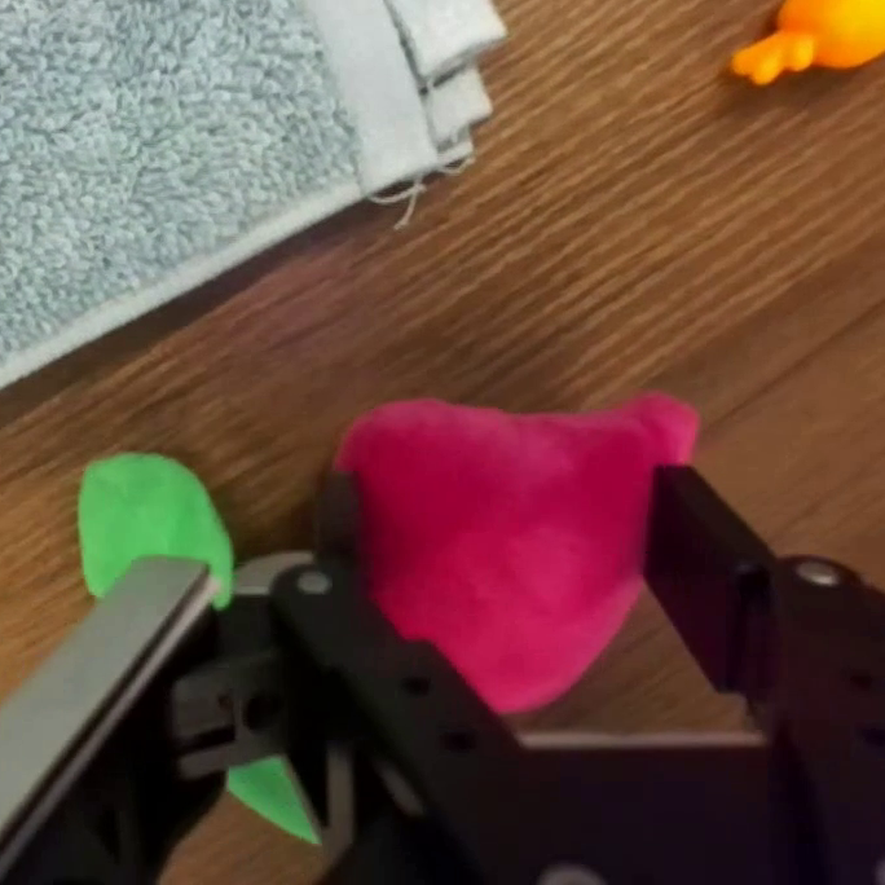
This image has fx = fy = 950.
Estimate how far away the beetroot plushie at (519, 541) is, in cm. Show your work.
Real span ≈ 5.0 cm
Endpoints: (516, 414), (524, 710)
Span in pixels = √((524 - 516)² + (710 - 414)²) = 296 px
Distance = focal length × real span / span in pixels = 950 × 5.0 / 296 = 16.0 cm
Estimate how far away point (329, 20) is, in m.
0.157
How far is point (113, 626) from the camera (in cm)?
11.3
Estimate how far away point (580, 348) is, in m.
0.192
